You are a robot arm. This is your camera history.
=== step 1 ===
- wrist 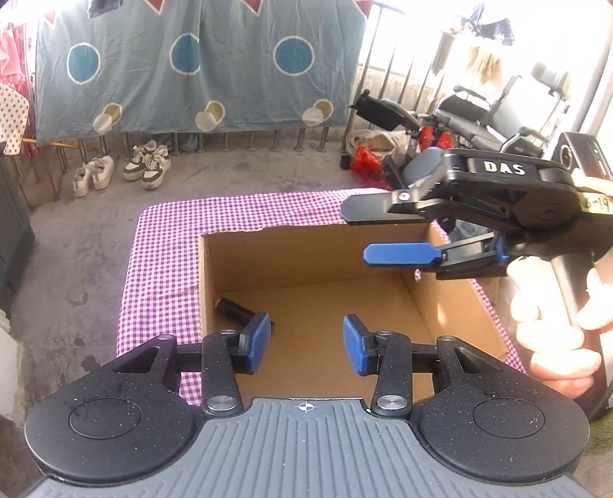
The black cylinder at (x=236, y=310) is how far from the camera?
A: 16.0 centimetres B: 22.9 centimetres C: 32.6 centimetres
C
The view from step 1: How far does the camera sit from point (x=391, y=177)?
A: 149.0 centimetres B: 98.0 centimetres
B
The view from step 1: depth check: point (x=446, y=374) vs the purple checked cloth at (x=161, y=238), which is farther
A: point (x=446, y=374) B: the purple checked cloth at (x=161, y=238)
B
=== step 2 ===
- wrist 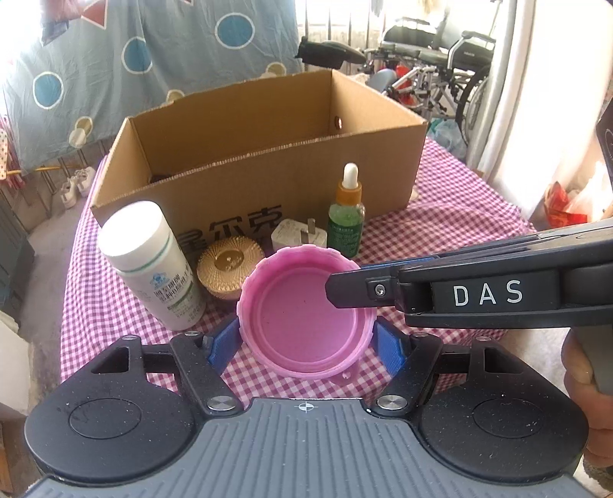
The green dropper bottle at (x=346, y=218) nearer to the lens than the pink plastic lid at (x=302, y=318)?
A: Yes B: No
B
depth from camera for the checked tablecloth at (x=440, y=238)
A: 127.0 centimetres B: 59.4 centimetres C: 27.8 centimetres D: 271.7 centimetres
C
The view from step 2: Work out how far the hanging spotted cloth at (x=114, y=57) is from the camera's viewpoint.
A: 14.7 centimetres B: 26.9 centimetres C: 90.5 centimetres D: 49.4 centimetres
C
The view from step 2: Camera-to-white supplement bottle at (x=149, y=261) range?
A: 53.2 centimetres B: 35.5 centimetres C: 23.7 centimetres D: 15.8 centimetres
D
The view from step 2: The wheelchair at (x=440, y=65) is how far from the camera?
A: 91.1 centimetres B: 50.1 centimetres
A
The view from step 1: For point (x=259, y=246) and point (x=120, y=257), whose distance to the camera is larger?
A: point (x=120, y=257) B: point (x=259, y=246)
A
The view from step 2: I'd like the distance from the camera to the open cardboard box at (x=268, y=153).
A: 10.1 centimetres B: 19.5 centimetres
B
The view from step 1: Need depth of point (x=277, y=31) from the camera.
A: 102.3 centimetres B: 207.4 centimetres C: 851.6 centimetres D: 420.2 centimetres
A
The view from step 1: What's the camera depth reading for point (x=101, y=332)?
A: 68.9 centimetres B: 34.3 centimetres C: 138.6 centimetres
A
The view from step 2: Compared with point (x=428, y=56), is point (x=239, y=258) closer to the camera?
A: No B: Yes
B
